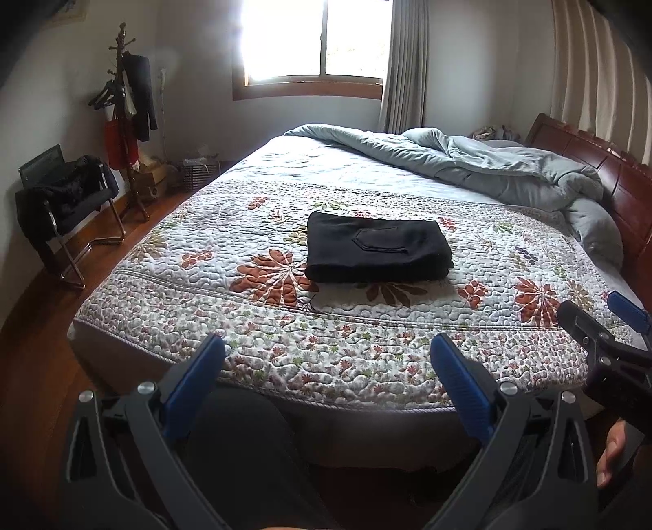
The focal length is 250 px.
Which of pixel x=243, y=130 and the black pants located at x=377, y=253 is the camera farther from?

pixel x=243, y=130

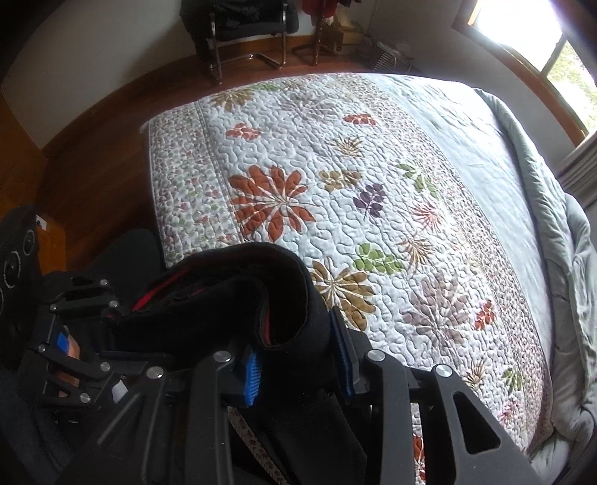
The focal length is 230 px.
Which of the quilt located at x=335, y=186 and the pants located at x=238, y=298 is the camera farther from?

the quilt

